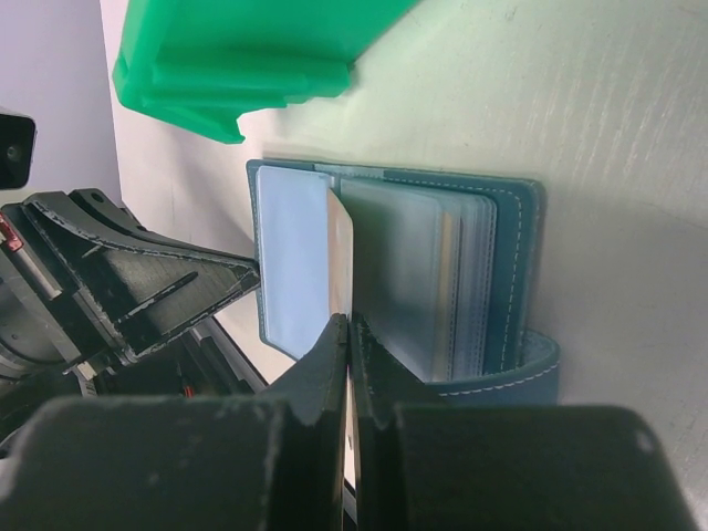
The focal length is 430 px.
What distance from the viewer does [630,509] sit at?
2.9cm

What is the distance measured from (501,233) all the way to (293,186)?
106 millimetres

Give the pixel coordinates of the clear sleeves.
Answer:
(415, 277)

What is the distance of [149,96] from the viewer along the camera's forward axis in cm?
12.3

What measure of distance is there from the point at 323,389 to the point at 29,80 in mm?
617

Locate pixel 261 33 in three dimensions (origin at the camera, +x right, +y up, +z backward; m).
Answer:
(-0.027, 0.068, -0.122)

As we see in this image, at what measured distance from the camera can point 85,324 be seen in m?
0.222

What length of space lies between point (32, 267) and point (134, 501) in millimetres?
235

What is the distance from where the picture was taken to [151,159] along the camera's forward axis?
0.404 metres

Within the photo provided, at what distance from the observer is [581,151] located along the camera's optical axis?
0.339 ft

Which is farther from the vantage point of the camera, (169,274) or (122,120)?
(122,120)

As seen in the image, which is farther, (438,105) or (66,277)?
(66,277)

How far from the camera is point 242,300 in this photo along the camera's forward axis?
293 millimetres

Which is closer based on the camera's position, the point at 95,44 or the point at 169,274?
the point at 169,274

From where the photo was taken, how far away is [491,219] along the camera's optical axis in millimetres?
121

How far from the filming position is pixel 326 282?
189 mm

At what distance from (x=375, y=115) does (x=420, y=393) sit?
110 mm

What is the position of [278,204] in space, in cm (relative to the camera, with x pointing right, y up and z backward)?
(-3.7, 3.2, -20.8)
